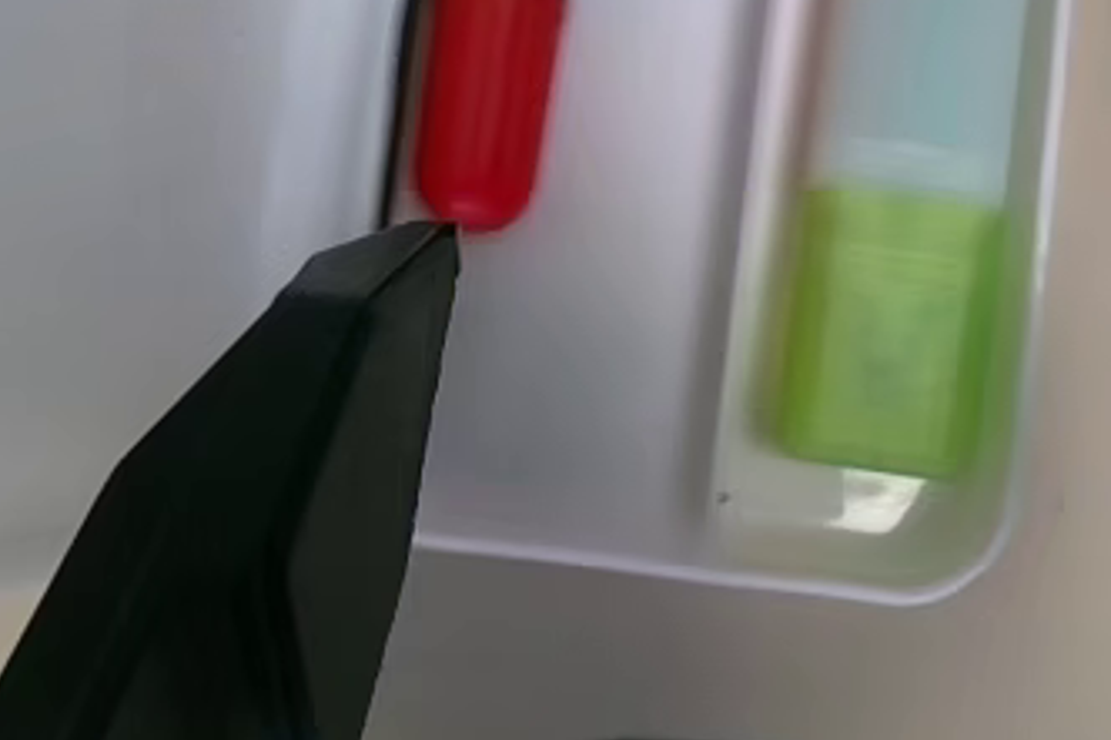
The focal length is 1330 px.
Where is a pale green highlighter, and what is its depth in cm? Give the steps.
Position in the image: (895, 292)
Edge pixels: (831, 25), (1023, 51)
Apparent size = √((1023 − 831)² + (51 − 25)²) = 194 px
Actual size ≈ 2.6 cm
Distance = focal length × actual size ÷ apparent size = 1330 × 2.6 ÷ 194 = 17.8 cm
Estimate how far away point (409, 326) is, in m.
0.106
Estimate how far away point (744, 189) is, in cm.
17.5
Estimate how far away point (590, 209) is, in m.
0.173
